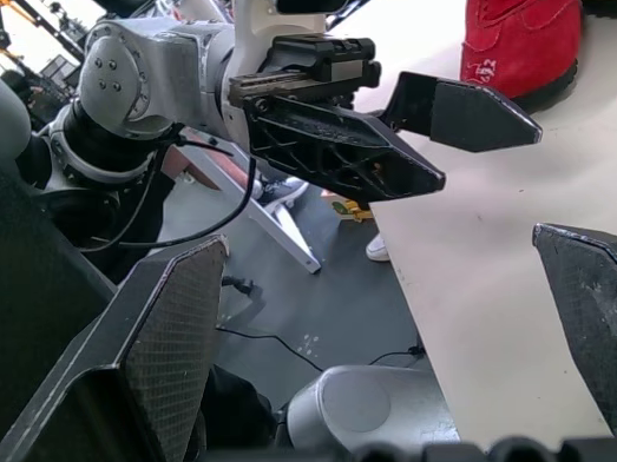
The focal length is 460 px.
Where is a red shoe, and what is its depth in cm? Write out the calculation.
Position in the image: (520, 47)
Edge pixels: (466, 25), (581, 25)
Apparent span = 581 - 466 = 115 px
True span ≈ 6.5 cm
Depth = focal length * true span / apparent span = 460 * 6.5 / 115 = 26.0 cm
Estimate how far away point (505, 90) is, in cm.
25.9
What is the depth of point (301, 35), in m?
0.189
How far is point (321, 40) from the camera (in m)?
0.177
